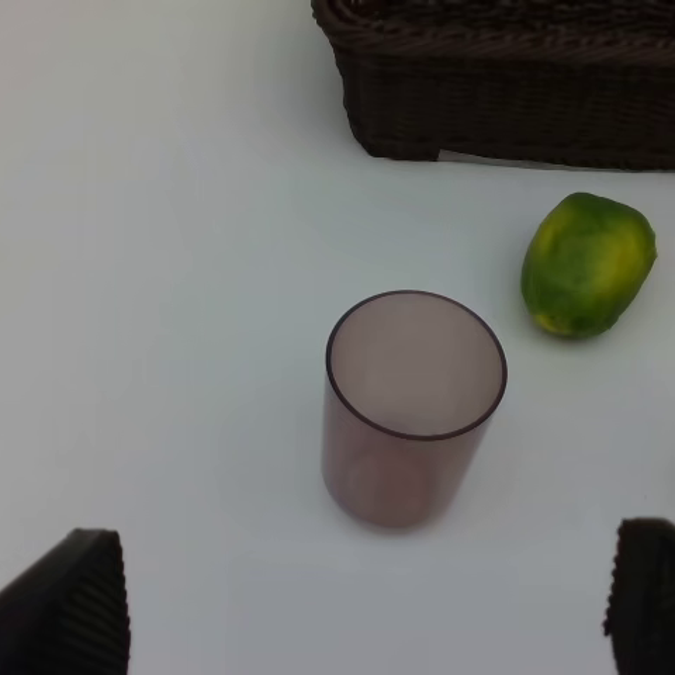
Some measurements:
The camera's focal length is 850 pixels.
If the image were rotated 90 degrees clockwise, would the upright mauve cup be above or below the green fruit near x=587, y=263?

above

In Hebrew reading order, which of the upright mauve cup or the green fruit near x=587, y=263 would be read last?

the upright mauve cup

